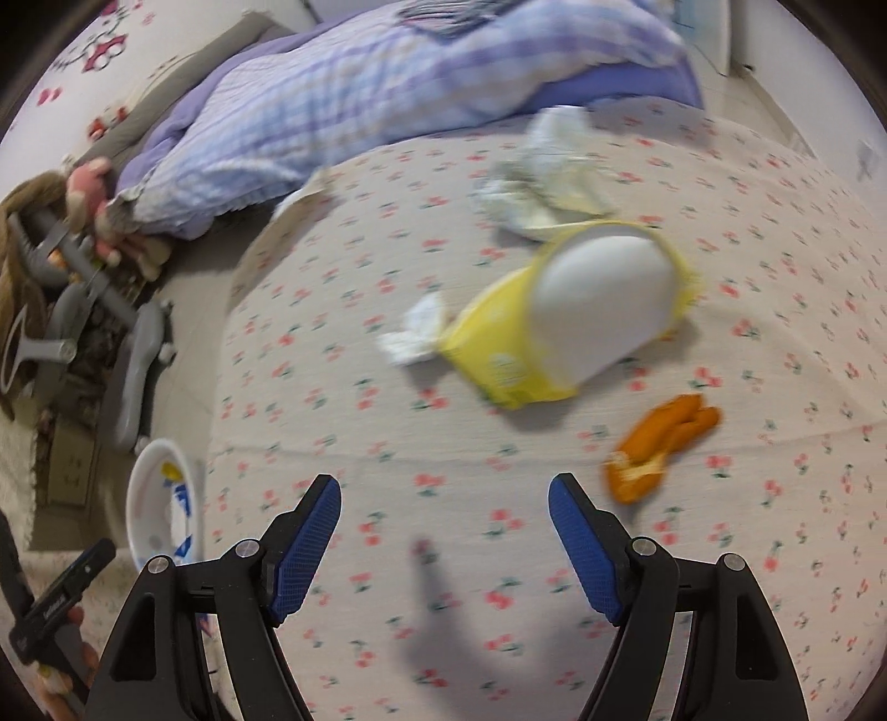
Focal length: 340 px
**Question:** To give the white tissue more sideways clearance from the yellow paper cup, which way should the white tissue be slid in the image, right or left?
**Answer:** left

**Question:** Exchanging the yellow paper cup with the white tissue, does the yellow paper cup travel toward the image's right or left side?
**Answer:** left

